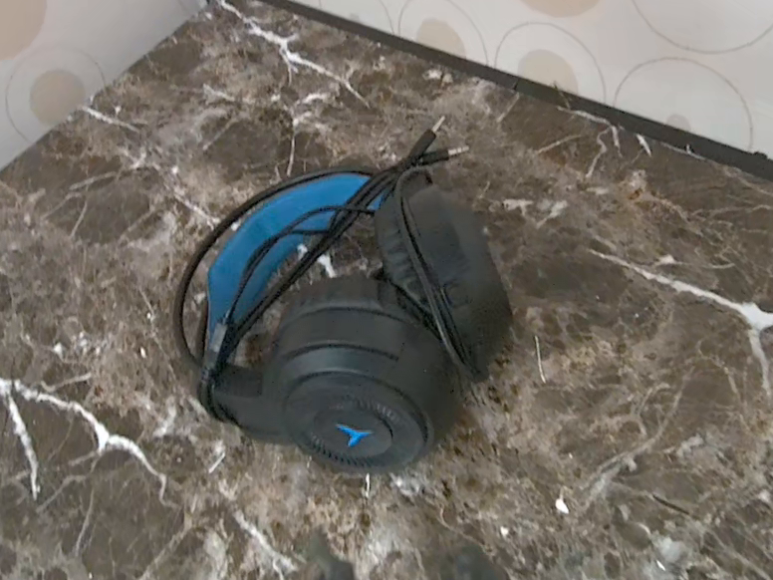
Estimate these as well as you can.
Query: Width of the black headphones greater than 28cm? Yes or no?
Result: no
